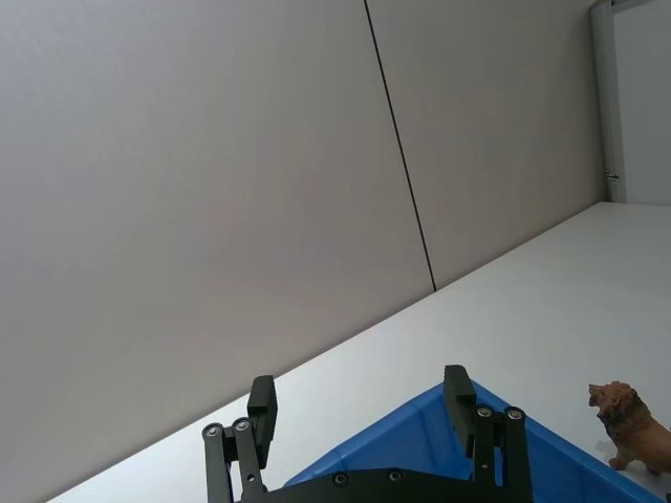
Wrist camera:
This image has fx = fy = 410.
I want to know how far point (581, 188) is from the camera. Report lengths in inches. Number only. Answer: 30.6
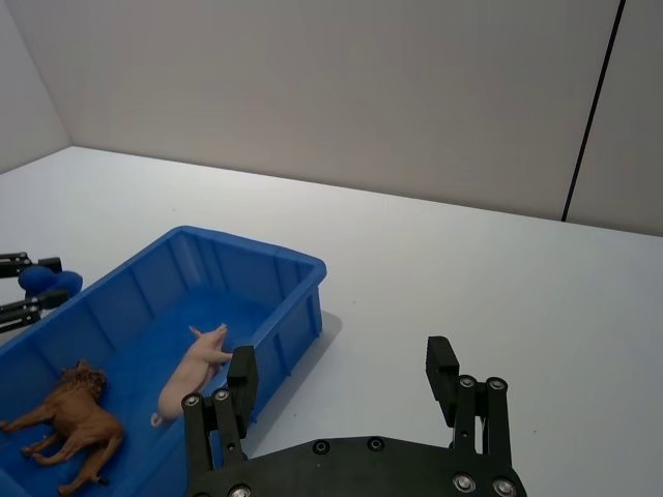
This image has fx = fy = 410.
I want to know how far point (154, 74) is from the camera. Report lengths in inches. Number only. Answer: 25.7
